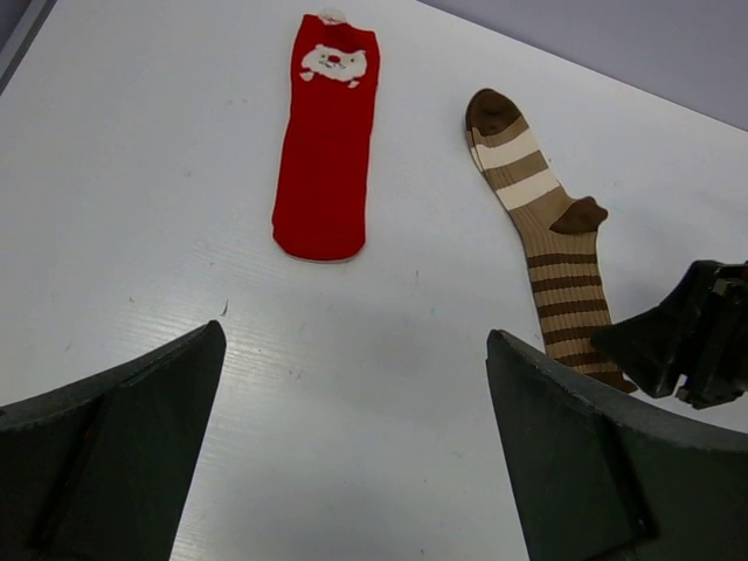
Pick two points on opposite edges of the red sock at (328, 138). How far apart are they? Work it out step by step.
Actual span ≈ 7.5 cm
Endpoints: (286, 135), (368, 142)
Apparent span = sqrt((368 - 286)^2 + (142 - 135)^2) = 82 px
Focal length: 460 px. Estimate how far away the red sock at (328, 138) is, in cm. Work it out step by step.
Depth = focal length * actual span / apparent span = 460 * 7.5 / 82 = 42.1 cm
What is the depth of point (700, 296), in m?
0.294
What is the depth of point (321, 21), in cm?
44.5
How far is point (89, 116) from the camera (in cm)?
37.8
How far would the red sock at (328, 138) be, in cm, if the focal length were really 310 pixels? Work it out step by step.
Depth = focal length * actual span / apparent span = 310 * 7.5 / 82 = 28.4 cm
